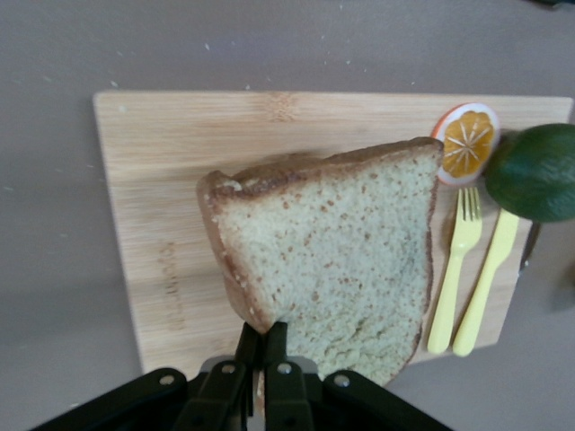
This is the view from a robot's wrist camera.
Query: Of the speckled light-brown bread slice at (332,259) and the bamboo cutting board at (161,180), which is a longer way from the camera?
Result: bamboo cutting board
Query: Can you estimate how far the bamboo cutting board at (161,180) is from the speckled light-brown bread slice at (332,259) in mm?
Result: 110
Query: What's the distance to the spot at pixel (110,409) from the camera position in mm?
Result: 96
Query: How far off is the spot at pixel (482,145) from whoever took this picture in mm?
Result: 248
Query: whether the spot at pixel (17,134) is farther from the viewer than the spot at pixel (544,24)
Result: no
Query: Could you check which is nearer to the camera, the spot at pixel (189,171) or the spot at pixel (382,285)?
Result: spot at pixel (382,285)
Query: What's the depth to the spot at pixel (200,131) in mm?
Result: 196
